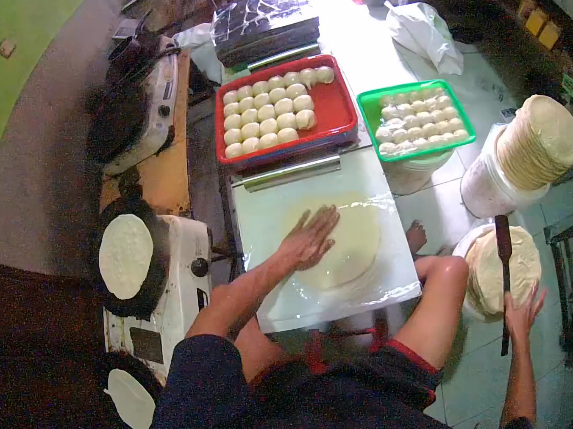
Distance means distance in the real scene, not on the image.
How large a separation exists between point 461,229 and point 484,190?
0.799 feet

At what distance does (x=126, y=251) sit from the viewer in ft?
1.970

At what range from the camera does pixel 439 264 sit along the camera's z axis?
0.561 meters

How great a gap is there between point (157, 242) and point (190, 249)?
0.295 ft

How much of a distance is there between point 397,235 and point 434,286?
0.153 meters

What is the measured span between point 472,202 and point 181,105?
1259 millimetres

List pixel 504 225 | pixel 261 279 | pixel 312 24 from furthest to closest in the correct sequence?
pixel 312 24 > pixel 504 225 > pixel 261 279

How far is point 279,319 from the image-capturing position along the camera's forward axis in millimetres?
596

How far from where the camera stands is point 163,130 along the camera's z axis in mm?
817

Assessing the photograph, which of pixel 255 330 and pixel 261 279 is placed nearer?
pixel 261 279

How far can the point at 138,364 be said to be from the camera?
563mm

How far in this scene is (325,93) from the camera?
63.9cm

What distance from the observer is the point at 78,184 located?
0.648 m

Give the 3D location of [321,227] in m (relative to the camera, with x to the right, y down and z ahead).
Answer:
(0.083, 0.030, 0.613)

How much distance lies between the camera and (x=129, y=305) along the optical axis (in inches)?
23.37

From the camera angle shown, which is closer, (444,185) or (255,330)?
(255,330)

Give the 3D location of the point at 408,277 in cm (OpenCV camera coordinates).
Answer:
(27.4, 14.8, 53.4)

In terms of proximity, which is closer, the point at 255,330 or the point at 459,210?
the point at 255,330

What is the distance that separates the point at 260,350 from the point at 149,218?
449 mm

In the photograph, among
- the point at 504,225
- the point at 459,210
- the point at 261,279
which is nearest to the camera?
the point at 261,279

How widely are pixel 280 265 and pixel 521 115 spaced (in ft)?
2.528

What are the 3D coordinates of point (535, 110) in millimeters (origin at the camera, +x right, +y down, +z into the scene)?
(679, -278, 420)

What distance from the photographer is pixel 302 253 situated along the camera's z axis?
0.581 metres
